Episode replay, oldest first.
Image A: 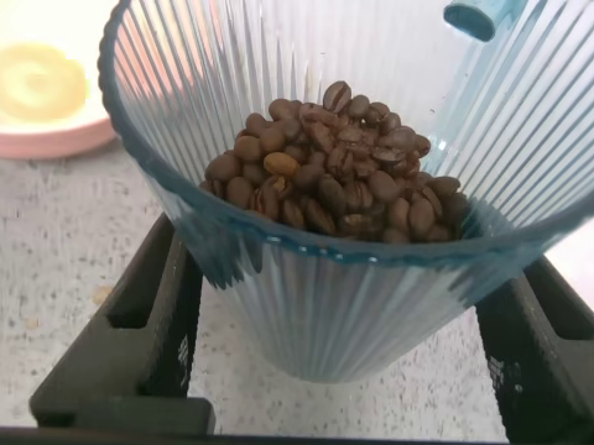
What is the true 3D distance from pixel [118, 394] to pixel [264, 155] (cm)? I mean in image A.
7.1

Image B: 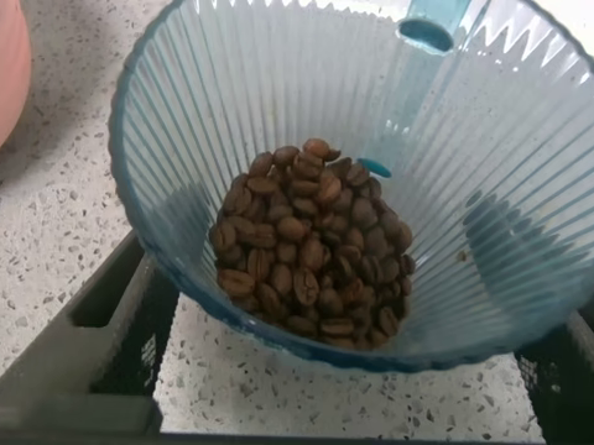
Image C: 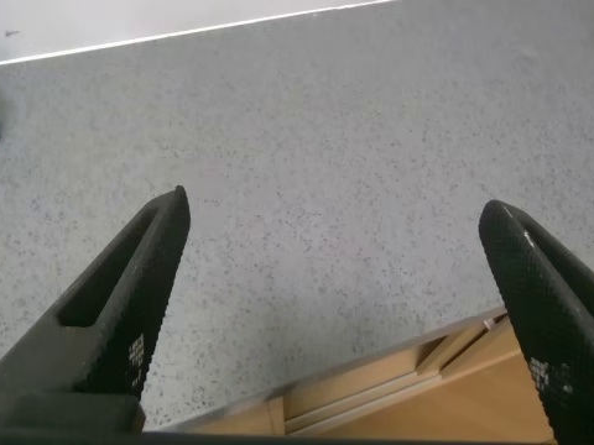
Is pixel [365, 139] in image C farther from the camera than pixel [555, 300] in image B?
Yes.

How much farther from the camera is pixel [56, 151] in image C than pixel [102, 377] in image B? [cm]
41.8

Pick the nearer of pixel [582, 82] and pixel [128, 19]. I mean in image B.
pixel [582, 82]

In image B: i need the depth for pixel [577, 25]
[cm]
21.9

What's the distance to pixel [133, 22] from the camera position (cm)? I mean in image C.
60.5

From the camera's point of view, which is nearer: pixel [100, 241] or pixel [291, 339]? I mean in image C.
pixel [291, 339]

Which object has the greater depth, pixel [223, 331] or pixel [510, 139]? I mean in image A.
pixel [223, 331]

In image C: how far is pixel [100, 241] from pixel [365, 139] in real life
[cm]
32.7

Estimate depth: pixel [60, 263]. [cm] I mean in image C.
39.7

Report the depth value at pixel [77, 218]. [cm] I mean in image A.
22.3

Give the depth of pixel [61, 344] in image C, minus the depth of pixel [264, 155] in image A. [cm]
-4.3

